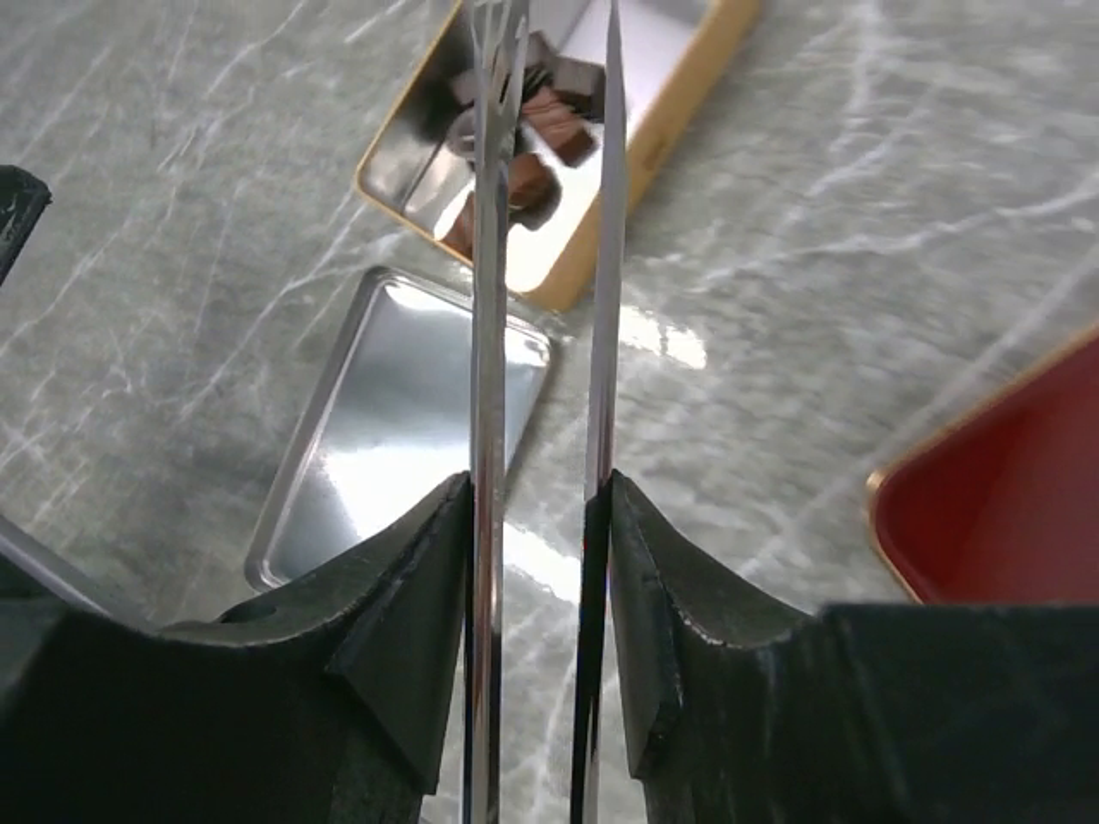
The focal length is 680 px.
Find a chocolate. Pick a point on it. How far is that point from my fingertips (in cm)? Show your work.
Where the fingertips would meet: at (538, 492), depth ≈ 14.9 cm
Chocolate: at (552, 119), depth ≈ 33.5 cm
Ahead = object depth - fingertip depth = 33.5 - 14.9 = 18.6 cm
Right of the fingertips ≈ 0.0 cm
Down from the fingertips ≈ -16.2 cm
Distance = √(ahead² + right² + down²) = √(18.6² + 0.0² + (-16.2)²) = 24.7 cm
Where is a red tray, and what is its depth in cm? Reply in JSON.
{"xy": [986, 514], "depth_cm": 28.4}
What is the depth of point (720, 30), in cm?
30.1
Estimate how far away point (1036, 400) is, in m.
0.282
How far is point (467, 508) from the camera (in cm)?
14.0
